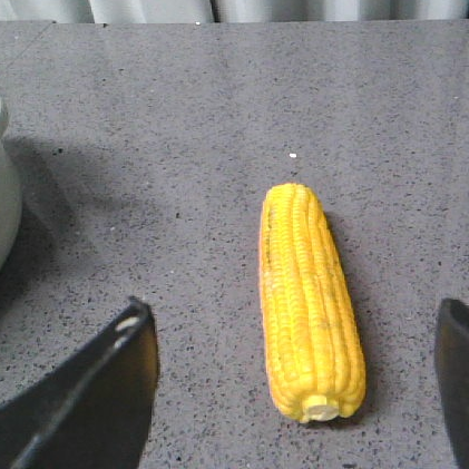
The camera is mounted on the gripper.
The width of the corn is 5cm.
